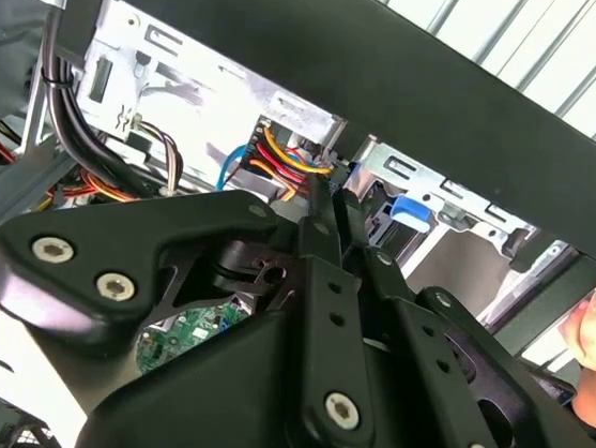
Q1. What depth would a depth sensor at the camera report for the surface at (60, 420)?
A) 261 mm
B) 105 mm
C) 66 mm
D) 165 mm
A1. C

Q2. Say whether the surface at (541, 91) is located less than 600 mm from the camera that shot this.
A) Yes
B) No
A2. A

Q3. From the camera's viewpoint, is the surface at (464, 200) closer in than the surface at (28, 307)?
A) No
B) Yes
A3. A

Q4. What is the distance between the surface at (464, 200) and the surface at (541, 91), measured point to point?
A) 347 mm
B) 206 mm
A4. B

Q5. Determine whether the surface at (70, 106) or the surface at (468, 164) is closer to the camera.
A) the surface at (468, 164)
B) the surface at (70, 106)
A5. A

